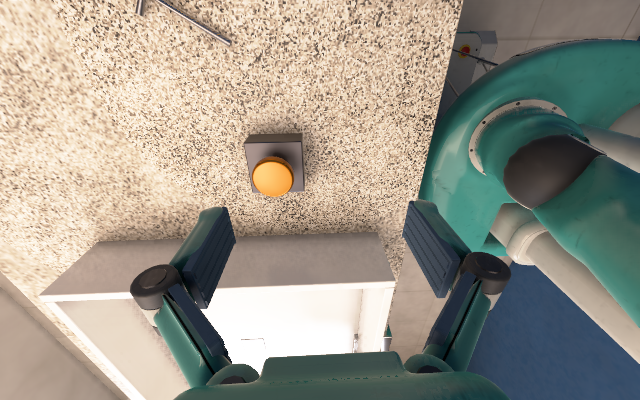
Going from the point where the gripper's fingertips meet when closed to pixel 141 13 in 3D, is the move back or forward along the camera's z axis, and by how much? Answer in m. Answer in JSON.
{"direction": "forward", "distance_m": 0.142}

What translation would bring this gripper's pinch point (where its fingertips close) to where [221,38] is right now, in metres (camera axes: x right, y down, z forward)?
(-0.119, -0.207, 0.156)

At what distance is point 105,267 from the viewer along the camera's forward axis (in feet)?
1.308

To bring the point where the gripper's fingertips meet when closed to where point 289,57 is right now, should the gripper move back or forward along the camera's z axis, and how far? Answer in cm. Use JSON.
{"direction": "forward", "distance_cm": 17.6}

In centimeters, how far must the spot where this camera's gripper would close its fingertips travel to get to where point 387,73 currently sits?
27.9

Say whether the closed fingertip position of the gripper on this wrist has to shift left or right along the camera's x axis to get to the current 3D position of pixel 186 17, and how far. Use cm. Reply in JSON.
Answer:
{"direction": "left", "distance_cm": 15.4}

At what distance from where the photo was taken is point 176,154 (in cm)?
37.3

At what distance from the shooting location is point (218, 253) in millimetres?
115

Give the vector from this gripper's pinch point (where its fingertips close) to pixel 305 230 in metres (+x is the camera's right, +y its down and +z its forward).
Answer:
(-0.027, 0.047, 0.326)

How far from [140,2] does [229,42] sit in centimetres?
9.9

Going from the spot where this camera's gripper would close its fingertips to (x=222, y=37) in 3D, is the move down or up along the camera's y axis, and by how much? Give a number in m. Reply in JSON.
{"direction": "up", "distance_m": 0.208}

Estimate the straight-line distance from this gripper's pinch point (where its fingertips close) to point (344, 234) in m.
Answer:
0.334

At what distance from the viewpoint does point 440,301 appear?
2.168 m

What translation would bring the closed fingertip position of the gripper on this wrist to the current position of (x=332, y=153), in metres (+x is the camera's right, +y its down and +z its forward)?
(0.020, -0.085, 0.247)

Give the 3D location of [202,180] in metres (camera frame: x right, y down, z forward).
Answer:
(-0.193, -0.032, 0.398)

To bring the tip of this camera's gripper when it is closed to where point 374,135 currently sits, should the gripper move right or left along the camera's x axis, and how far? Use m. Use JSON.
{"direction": "right", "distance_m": 0.084}

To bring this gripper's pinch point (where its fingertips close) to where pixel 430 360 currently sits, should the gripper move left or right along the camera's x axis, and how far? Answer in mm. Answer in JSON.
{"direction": "right", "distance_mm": 29}

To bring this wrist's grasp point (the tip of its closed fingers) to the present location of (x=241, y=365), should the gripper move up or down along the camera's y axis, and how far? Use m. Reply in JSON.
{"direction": "down", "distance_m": 0.031}
